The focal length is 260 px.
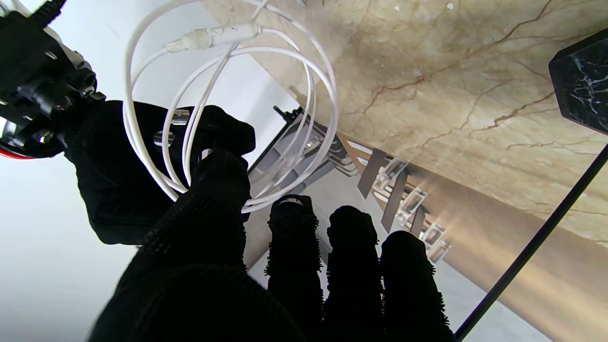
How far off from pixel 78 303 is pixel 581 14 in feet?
4.97

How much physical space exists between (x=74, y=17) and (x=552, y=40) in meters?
0.88

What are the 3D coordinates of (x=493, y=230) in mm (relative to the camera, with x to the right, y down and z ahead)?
(336, 86, 440)

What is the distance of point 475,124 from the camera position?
290 millimetres

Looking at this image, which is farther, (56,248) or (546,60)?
(56,248)

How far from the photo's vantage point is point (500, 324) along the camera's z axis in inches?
15.21

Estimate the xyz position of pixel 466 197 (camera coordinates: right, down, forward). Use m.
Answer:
(0.316, 0.033, 0.481)

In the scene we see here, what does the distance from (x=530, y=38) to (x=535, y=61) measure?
0.76 inches

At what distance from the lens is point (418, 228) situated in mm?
529

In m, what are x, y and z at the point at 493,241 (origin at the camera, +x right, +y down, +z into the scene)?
(0.331, 0.103, 0.434)

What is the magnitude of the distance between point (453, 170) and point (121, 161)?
1.544ft

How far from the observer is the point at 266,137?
3.329 ft

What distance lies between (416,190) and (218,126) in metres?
0.52

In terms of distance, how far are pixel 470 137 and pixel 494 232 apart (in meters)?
0.22

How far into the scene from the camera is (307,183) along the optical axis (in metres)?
0.87

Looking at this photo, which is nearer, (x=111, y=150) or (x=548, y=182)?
(x=111, y=150)

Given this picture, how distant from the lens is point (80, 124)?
0.525ft

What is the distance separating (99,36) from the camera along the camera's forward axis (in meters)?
0.65

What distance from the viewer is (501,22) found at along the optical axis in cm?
17.3

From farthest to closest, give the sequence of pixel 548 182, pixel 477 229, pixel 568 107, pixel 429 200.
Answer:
pixel 429 200 → pixel 477 229 → pixel 548 182 → pixel 568 107

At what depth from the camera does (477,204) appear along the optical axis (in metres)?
0.46

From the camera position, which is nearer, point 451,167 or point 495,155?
point 495,155

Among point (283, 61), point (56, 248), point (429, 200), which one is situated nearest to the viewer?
point (429, 200)
